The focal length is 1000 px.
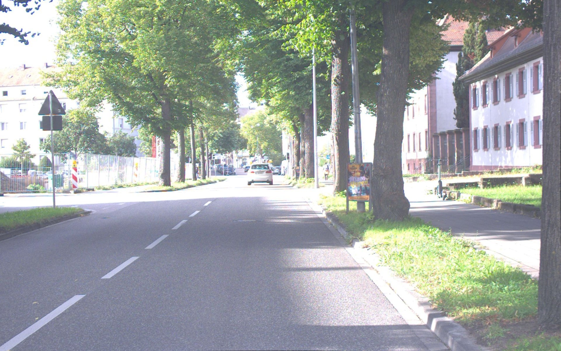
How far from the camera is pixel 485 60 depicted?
73.6m

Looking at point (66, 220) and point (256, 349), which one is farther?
point (66, 220)

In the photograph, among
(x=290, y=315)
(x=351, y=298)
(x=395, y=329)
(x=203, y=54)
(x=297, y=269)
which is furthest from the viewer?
(x=203, y=54)

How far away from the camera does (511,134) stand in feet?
204

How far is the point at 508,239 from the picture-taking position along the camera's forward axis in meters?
16.5

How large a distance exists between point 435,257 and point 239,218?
12.0 metres

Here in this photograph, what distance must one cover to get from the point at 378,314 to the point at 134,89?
49.0m

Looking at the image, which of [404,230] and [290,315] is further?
[404,230]

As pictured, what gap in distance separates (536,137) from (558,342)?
5051 cm

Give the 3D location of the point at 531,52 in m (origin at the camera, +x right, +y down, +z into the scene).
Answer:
(13.89, -6.52, 54.97)

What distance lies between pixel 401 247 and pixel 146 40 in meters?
40.6

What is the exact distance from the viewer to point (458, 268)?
1180 cm

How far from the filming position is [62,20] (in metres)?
56.4

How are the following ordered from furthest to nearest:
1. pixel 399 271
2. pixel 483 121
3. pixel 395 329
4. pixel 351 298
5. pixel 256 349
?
pixel 483 121 → pixel 399 271 → pixel 351 298 → pixel 395 329 → pixel 256 349

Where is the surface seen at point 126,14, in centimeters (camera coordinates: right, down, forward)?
(-804, -825, 5298)

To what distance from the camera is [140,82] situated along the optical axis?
5679 cm

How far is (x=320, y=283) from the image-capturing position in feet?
40.3

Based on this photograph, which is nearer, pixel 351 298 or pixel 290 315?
pixel 290 315

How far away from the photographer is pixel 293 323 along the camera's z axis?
9159 mm

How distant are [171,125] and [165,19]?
6.16 metres

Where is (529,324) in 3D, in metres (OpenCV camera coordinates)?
(2.00, 1.21, 8.00)

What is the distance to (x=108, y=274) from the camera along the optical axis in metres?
13.2

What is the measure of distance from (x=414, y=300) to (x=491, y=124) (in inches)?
2331
